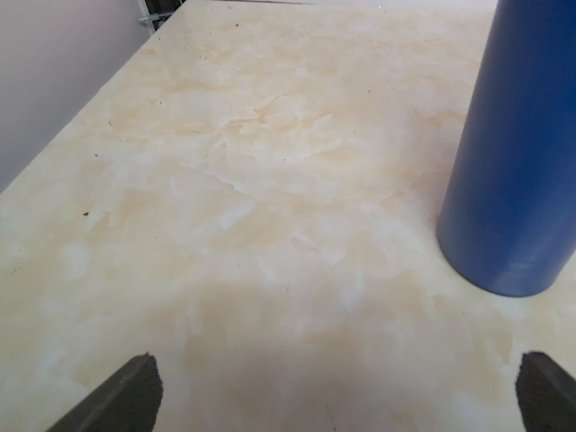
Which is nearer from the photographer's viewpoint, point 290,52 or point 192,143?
point 192,143

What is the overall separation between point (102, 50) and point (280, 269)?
0.329 meters

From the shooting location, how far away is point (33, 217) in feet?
0.800

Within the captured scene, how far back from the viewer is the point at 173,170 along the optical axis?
25.7 centimetres

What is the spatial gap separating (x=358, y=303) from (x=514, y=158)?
97mm

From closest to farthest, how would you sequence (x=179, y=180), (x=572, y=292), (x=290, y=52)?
1. (x=572, y=292)
2. (x=179, y=180)
3. (x=290, y=52)

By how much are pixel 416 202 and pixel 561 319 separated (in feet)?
0.296

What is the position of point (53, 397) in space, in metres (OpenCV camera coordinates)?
(-0.097, 0.069, 0.181)

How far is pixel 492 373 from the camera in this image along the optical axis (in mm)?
162

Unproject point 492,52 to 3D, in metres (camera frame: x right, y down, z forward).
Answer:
(0.075, -0.056, 0.123)

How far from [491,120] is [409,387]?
0.109 meters

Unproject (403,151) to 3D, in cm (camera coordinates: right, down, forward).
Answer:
(8.0, -4.2, 24.6)

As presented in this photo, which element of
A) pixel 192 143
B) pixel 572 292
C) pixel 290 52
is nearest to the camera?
pixel 572 292

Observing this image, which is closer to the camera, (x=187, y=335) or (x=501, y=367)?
(x=501, y=367)

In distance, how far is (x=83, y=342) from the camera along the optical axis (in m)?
0.194

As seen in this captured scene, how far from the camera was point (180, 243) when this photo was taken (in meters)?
0.221

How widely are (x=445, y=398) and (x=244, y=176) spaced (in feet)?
0.524

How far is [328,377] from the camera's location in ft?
0.558

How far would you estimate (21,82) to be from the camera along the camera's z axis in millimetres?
328

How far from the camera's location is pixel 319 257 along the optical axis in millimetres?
205

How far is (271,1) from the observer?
442mm

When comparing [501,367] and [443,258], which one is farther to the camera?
[443,258]

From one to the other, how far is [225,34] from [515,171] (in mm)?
319
